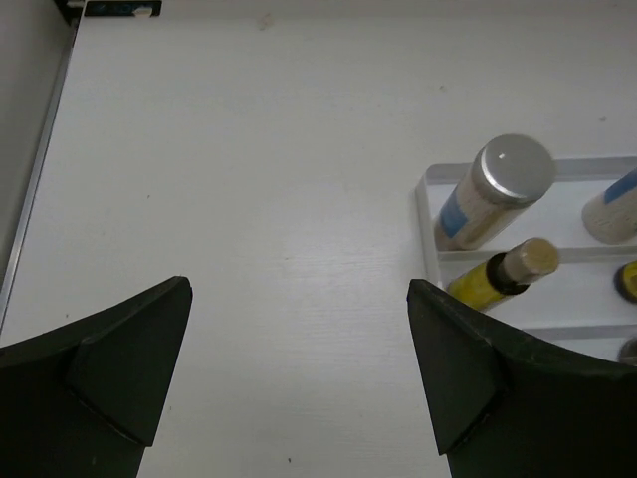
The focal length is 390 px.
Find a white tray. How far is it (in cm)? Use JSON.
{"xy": [573, 309], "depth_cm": 40.9}
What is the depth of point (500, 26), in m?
0.55
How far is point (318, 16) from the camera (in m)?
0.56
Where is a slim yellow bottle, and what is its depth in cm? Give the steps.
Position in the image: (505, 276)
Opposite edges: (493, 256), (516, 294)
Span in the image = sqrt((516 - 493)^2 + (294 - 256)^2) = 44 px
True span ≈ 3.5 cm
Depth = focal length * true span / span in the image = 390 * 3.5 / 44 = 31.0 cm
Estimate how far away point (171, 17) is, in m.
0.56
